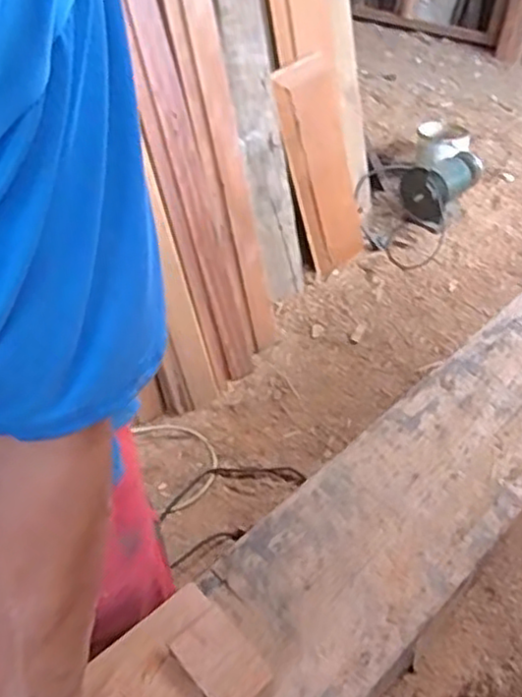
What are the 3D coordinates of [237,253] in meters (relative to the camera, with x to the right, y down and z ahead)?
(-0.053, -0.234, 1.690)

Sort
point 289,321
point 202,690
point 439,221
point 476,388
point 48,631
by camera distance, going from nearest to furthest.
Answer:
point 48,631 → point 202,690 → point 476,388 → point 289,321 → point 439,221

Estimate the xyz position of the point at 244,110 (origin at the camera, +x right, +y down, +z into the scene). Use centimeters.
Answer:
(-3.5, -55.2, 158.9)

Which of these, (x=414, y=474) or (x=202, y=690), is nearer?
(x=202, y=690)

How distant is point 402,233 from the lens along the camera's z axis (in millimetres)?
2142

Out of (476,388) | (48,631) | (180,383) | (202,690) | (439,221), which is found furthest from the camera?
(439,221)

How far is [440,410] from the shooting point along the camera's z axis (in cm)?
75.1

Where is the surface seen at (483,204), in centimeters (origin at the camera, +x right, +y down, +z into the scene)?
(76.1, -49.1, 227.6)

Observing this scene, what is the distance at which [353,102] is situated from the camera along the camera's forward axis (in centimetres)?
195.7

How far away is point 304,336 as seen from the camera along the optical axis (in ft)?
5.925

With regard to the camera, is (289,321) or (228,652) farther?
(289,321)

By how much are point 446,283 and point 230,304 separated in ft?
2.194

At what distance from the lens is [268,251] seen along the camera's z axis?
5.875 ft

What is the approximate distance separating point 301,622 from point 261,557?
0.236 feet

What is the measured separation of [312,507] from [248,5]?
1.226m

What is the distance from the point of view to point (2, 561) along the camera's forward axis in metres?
0.397

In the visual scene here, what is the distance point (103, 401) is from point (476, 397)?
0.515 m

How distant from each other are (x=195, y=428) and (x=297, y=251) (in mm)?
583

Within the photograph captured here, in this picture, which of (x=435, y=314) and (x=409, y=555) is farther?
(x=435, y=314)

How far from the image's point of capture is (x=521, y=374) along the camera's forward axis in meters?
0.782

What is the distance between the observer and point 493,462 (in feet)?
2.293

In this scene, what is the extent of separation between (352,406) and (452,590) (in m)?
0.990

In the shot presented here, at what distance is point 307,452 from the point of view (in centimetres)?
153.2
